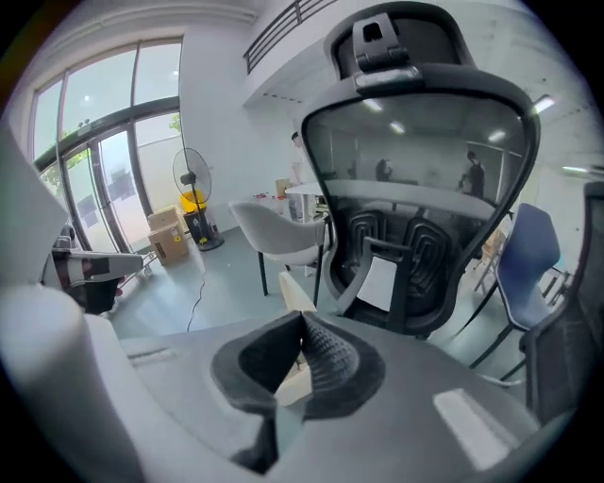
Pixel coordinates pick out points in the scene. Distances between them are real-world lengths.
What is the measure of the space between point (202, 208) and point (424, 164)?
9.231 feet

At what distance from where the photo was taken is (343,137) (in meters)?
0.266

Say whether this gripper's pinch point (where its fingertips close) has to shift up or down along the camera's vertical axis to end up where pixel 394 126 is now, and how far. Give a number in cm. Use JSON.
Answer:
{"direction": "up", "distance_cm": 25.6}

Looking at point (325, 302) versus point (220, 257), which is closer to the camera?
point (325, 302)

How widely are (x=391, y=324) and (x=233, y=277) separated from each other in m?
1.364

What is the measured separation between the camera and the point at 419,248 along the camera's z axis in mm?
316

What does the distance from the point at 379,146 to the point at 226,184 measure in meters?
2.877

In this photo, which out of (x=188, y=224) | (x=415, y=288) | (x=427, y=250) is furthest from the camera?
(x=188, y=224)

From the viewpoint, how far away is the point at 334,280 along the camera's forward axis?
53.5 cm

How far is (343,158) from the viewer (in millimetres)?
303

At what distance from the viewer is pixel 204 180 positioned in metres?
2.117

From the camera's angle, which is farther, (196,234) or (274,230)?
(196,234)

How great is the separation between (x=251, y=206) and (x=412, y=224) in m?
0.504

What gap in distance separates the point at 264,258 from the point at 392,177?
1508mm

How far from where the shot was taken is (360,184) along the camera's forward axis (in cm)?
32.4

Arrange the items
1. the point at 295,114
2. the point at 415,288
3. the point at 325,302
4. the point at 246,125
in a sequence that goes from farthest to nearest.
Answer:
1. the point at 295,114
2. the point at 246,125
3. the point at 325,302
4. the point at 415,288

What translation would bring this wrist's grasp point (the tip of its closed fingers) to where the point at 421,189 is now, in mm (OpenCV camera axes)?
(248, -161, 126)

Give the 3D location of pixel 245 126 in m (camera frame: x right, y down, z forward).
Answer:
(-1.145, -2.303, 2.286)

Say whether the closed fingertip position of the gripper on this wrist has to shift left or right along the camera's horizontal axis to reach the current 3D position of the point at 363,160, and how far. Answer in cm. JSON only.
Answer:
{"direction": "right", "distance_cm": 14.0}

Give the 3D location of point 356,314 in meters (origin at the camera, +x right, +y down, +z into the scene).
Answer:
(0.190, 0.261, 0.463)

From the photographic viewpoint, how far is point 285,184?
3337 mm

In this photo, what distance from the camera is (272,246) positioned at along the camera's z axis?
0.629 m

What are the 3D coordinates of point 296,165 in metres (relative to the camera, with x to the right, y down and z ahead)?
(-0.163, -1.957, 3.398)

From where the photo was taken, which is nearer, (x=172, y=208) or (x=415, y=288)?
(x=415, y=288)

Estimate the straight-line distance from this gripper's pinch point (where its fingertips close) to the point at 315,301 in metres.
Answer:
0.783

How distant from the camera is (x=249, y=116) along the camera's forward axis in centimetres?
224.4

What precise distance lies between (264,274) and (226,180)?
2290mm
